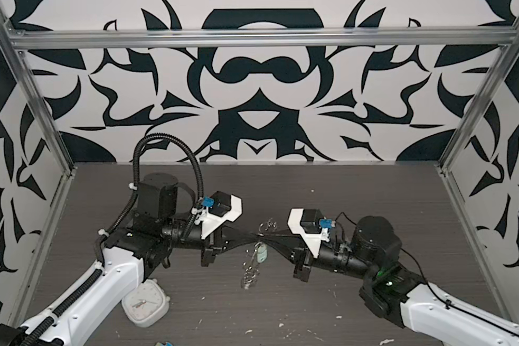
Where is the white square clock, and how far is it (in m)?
(148, 307), 0.905 m
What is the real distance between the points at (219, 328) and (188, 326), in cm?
7.1
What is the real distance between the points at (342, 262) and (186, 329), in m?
0.42
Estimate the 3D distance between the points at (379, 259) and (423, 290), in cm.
7.7
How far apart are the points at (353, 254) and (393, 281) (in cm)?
7.3
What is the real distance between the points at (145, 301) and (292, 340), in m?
0.34
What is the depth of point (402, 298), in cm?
59.1
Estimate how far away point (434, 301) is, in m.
0.57
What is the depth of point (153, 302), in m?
0.91
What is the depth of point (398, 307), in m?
0.59
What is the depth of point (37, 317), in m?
0.47
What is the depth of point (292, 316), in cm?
92.6
